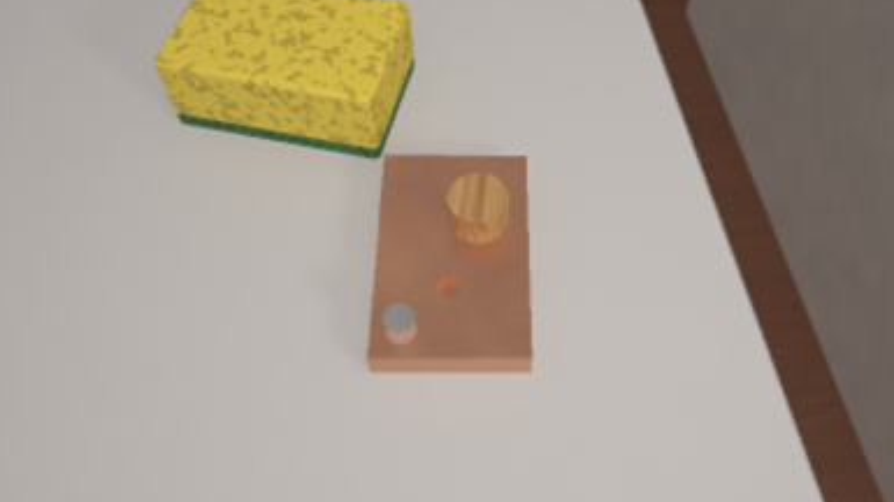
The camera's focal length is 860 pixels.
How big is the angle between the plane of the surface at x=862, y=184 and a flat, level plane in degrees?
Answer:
90 deg
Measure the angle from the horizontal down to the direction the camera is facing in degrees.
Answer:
58 deg
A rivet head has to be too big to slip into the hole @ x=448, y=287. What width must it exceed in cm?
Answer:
0.8 centimetres
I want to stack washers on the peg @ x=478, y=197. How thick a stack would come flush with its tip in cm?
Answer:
1.4 centimetres
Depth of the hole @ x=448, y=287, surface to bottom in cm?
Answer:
0.6 centimetres
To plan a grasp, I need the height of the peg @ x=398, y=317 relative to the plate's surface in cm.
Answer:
0.9 centimetres
